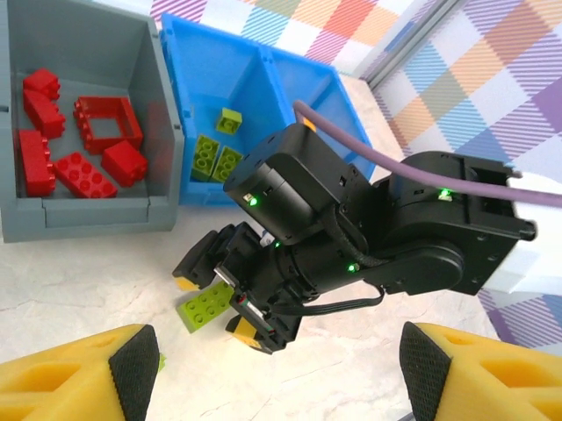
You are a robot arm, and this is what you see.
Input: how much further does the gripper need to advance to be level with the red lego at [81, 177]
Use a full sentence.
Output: Measured along the approach axis, the fingertips are short of the red lego at [81, 177] by 28.4cm.
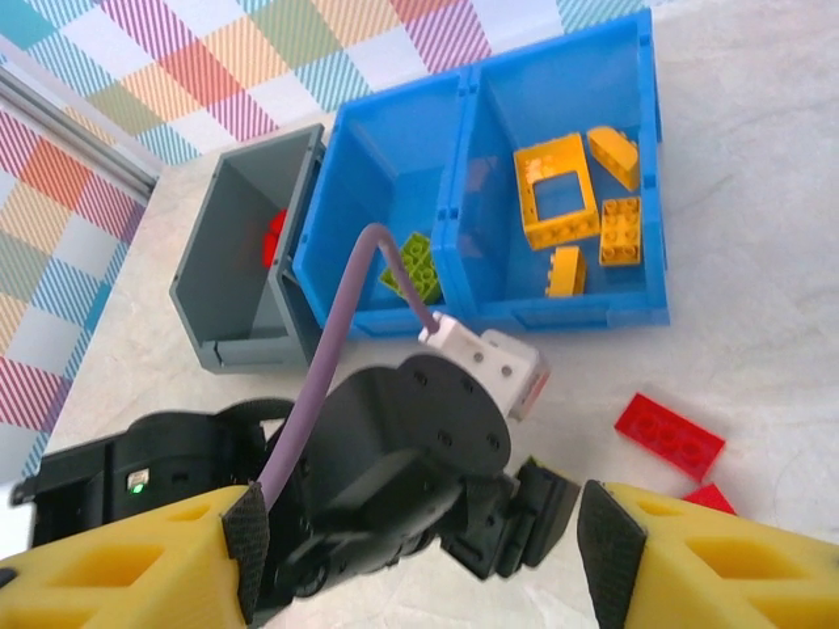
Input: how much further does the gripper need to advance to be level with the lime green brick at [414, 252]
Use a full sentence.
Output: Measured along the approach axis, the fingertips are short of the lime green brick at [414, 252] by 43.3cm.
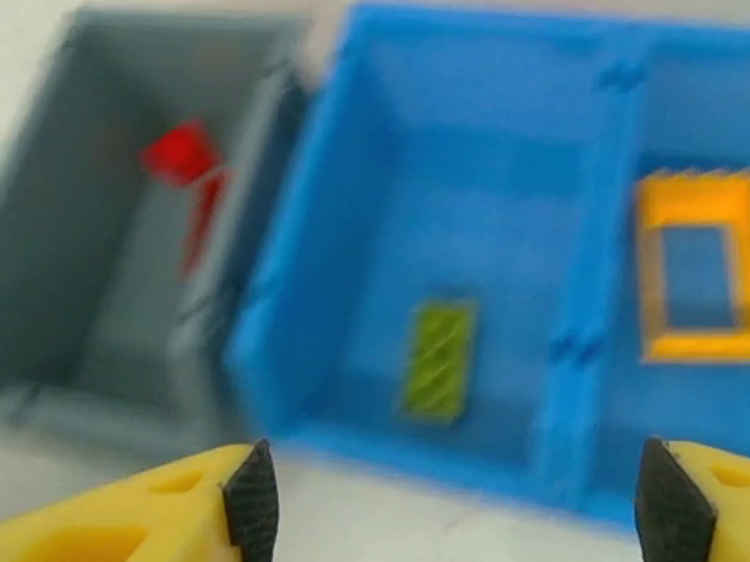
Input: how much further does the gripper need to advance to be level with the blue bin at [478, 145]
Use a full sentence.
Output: Measured along the approach axis, the fingertips are short of the blue bin at [478, 145] by 37.1cm.
